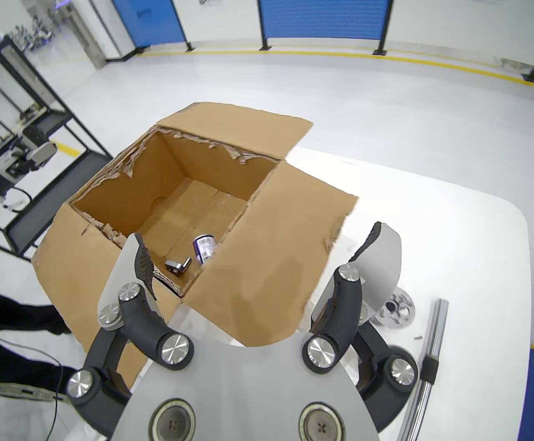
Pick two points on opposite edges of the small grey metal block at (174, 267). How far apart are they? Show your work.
Real span ≈ 4.4 cm
Opposite edges: (166, 269), (188, 266)
Span in pixels = √((188 - 166)² + (269 - 266)²) = 22 px
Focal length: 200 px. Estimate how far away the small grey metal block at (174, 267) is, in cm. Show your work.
Depth = focal length × real span / span in pixels = 200 × 4.4 / 22 = 40.0 cm
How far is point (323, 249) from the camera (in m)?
0.24
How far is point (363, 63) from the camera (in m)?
1.94
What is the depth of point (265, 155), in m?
0.31
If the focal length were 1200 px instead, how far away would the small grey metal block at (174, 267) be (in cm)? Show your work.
Depth = focal length × real span / span in pixels = 1200 × 4.4 / 22 = 240.0 cm
